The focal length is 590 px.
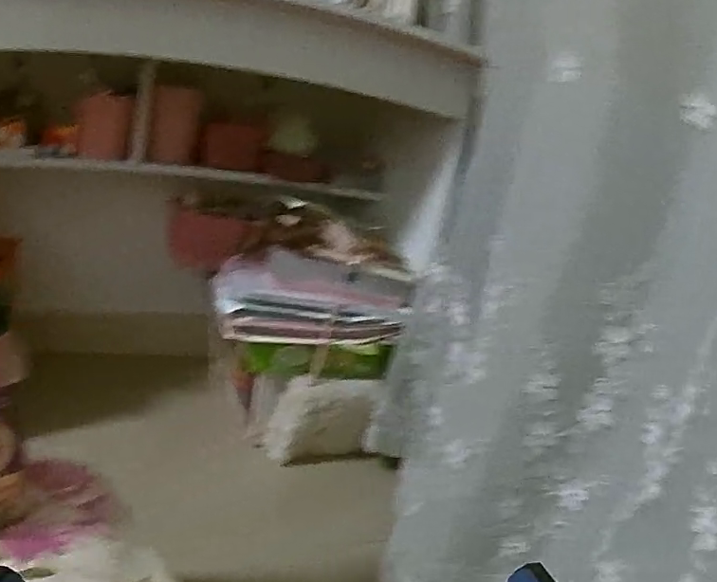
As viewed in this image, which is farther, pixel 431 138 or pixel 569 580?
pixel 431 138

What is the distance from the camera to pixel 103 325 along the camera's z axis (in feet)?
3.98

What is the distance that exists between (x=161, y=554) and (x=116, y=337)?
654 millimetres

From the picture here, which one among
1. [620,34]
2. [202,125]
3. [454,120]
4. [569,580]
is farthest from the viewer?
[202,125]

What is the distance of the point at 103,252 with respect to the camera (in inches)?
45.94

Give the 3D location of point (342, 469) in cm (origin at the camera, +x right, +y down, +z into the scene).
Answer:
(-2.5, 31.3, 99.6)

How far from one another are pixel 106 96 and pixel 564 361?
86.5cm

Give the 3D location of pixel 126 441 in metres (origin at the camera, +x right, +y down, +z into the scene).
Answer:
(-0.403, 0.255, 0.935)

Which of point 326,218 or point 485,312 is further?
point 326,218

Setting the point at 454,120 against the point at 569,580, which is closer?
the point at 569,580

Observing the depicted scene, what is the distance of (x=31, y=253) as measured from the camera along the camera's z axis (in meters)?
1.09

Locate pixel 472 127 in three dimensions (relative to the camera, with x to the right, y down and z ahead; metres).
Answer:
(0.197, -0.281, 0.957)

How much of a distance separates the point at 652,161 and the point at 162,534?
2.506ft

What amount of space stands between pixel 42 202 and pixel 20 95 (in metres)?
0.24

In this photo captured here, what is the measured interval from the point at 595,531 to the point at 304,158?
2.700 ft

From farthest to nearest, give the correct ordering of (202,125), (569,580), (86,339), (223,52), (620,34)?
(86,339) → (202,125) → (223,52) → (569,580) → (620,34)

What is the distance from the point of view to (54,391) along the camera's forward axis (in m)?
1.03

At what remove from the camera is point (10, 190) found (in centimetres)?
103.6

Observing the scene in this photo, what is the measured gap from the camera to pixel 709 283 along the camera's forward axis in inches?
17.56

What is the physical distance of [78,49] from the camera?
0.68 meters

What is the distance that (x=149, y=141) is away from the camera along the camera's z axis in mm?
1001

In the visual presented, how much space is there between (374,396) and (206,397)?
37.1 centimetres

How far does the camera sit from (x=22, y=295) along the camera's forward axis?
1.11m
